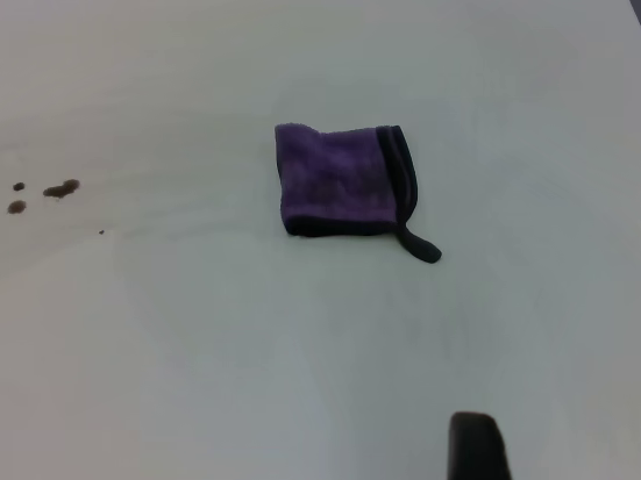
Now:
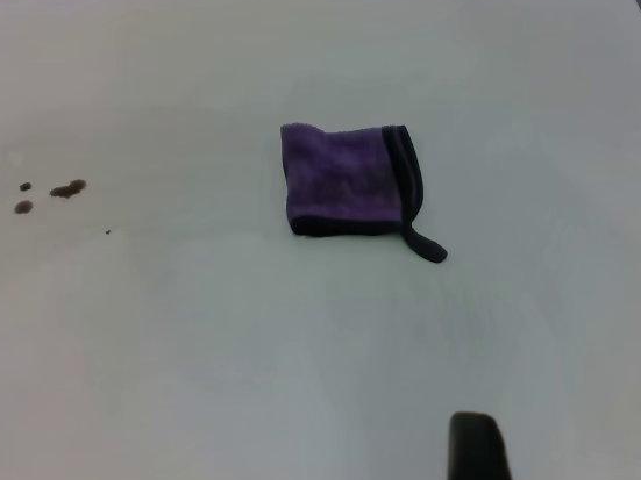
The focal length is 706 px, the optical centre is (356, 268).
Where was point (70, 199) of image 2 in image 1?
[63, 199]
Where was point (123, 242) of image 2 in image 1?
[117, 242]
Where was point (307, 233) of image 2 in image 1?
[301, 233]
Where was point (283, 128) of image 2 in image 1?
[277, 128]
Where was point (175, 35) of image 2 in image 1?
[169, 35]
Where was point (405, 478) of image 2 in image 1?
[399, 478]
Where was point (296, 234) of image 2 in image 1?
[290, 234]
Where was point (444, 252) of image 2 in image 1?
[439, 253]
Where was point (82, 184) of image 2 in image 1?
[75, 184]
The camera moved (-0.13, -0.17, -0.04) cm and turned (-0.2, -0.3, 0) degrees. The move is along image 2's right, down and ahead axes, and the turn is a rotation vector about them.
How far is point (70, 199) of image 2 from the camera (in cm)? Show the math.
In image 1: (63, 199)
Lens distortion: small
With the camera's turn undone = (63, 199) rotated by (0.2, 0.3, 0) degrees = (67, 197)
Shift in x = 67 - 70 = -3 px, too small to triangulate
Depth: about 60.2 cm
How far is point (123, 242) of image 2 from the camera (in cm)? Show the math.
In image 1: (117, 242)
Lens distortion: small
With the camera's turn undone = (117, 242) rotated by (0.2, 0.3, 0) degrees = (121, 240)
Shift in x = 121 - 123 = -2 px, too small to triangulate
Depth: about 57.8 cm
